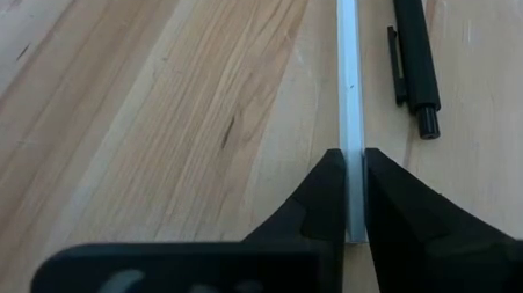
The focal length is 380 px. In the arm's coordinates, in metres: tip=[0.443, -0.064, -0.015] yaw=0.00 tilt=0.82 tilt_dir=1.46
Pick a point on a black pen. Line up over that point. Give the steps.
Black pen: pixel (418, 90)
Where the gripper would land: (351, 167)
Gap right in the picture ≈ 0.019 m
Gap up in the picture ≈ 0.021 m
Picture right, in the arm's axes = (cos(yaw), sin(yaw)) = (cos(0.00), sin(0.00)) = (1.000, 0.000)
Picture up, in the arm's axes = (-sin(yaw), cos(yaw)) = (0.000, 1.000)
Move = gap right · picture right + gap up · picture up = 0.019 · (1.000, 0.000) + 0.021 · (0.000, 1.000) = (0.019, 0.021) m
Target = tip + move = (0.443, -0.064) + (0.019, 0.021) = (0.462, -0.043) m
Length of the move = √(0.019² + 0.021²) = 0.028 m
Lined up already (within 0.02 m)? 0.028 ≥ 0.02, so no
